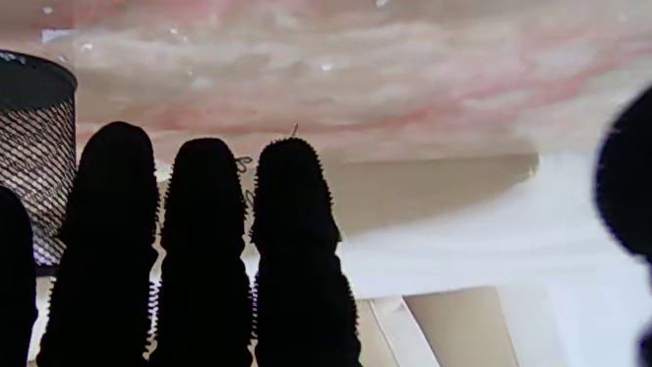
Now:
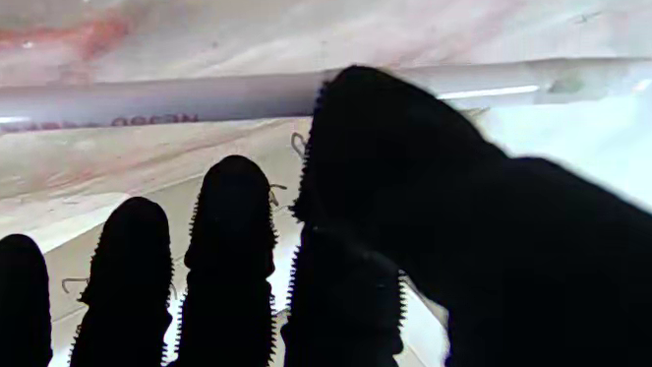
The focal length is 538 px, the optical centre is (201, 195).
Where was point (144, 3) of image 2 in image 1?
out of view
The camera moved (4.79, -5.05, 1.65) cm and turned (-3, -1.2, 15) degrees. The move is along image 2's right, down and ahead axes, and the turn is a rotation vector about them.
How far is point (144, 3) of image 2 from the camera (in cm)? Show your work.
Same point in image 1: out of view, so can't triangulate
Depth by eye ≈ 15.2 cm
